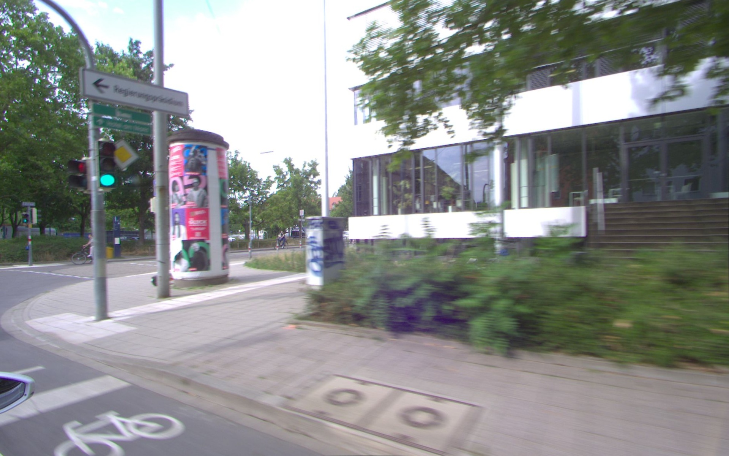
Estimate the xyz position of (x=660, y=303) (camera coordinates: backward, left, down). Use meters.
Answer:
(-4.11, -3.26, 0.72)

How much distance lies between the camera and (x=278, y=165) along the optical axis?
47.3 m

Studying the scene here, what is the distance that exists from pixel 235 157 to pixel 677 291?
40.9 meters

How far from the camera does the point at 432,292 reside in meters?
4.52

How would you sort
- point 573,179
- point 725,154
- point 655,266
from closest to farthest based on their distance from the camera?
1. point 655,266
2. point 725,154
3. point 573,179

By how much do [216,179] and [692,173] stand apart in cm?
2316

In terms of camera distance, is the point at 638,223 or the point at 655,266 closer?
the point at 655,266

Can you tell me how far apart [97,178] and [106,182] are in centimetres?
33

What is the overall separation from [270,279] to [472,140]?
7.26m

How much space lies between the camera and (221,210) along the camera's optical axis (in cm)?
1047

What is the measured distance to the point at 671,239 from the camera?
8.68m

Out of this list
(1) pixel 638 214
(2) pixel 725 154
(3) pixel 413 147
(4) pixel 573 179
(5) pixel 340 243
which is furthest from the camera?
(4) pixel 573 179

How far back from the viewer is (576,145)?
20.5 metres

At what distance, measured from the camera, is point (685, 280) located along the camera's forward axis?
4166 millimetres

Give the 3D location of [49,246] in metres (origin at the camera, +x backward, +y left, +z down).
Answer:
(-23.38, 19.81, 0.70)

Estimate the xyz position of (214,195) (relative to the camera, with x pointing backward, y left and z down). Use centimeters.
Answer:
(-1028, 416, -103)

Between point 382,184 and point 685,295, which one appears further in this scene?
point 382,184

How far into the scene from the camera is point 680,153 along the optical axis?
64.9ft

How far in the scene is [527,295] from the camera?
4.58 m

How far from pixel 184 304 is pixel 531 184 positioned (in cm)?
1408

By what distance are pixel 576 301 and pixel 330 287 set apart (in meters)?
3.63

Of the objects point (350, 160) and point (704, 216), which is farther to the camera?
point (350, 160)

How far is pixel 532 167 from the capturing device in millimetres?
15987
